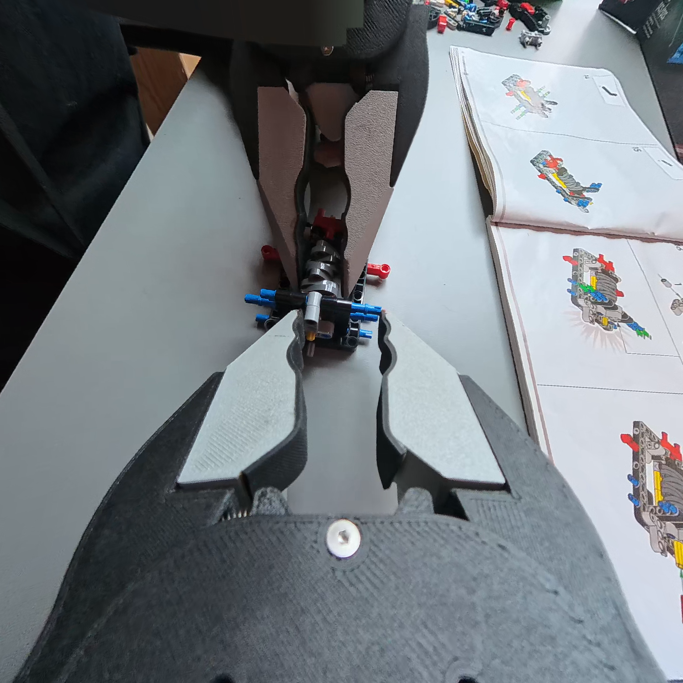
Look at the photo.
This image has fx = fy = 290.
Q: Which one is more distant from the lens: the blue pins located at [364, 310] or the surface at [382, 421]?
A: blue pins located at [364, 310]
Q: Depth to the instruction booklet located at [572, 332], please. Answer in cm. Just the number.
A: 19.5
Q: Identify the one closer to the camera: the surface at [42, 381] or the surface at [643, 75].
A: surface at [42, 381]
